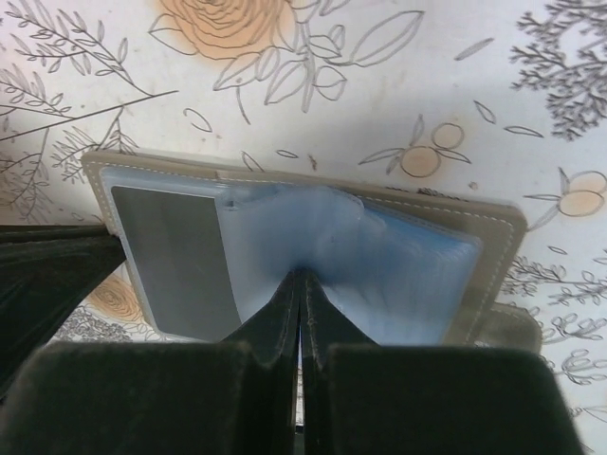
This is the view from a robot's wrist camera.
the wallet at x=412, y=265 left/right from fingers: right 3.9 centimeters
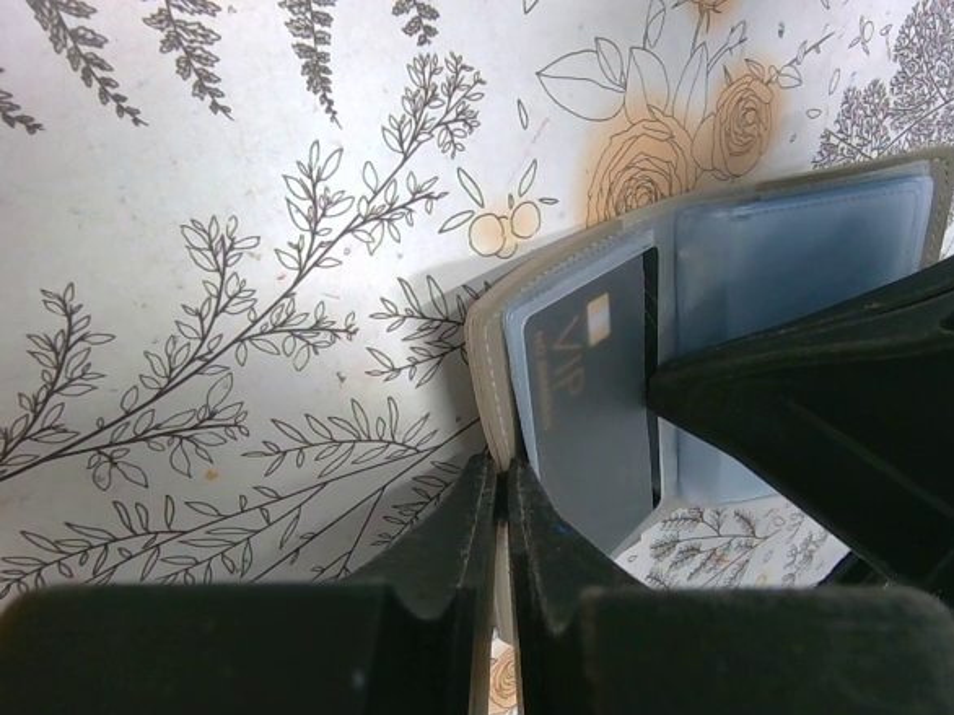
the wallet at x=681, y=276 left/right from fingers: right 4.8 centimeters
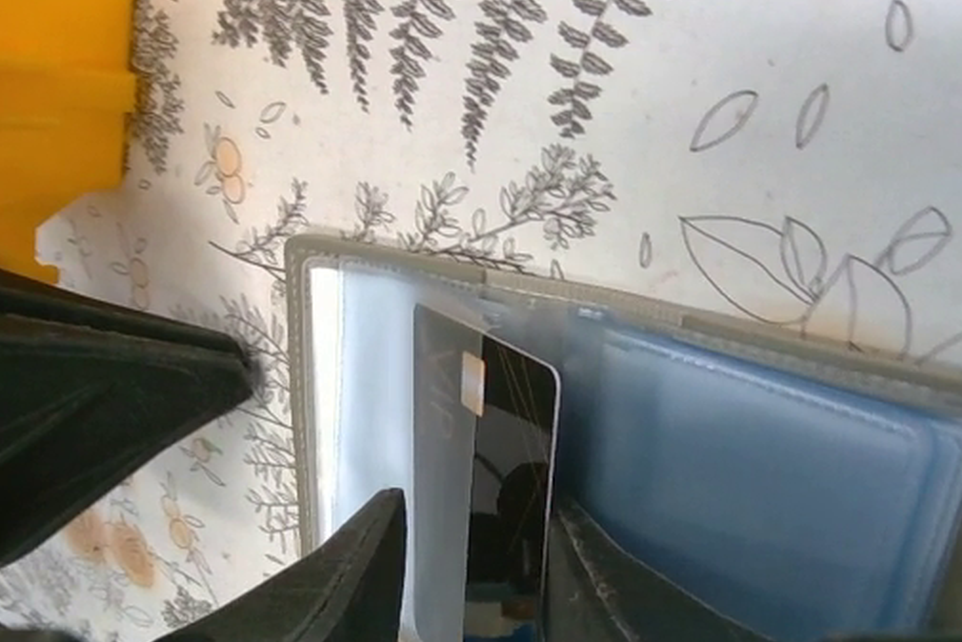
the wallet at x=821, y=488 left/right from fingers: right 5.8 centimeters
